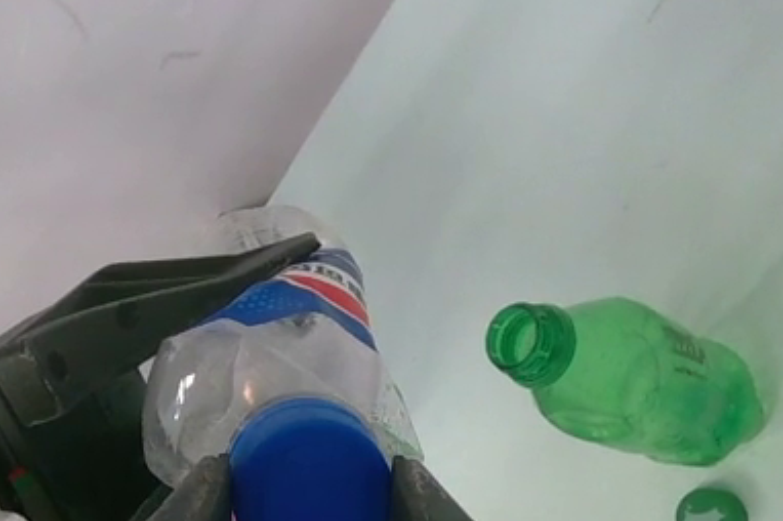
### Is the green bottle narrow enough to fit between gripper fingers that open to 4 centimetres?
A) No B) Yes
A

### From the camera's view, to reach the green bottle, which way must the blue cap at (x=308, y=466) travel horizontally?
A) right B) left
A

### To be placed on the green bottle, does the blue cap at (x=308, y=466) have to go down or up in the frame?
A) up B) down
A

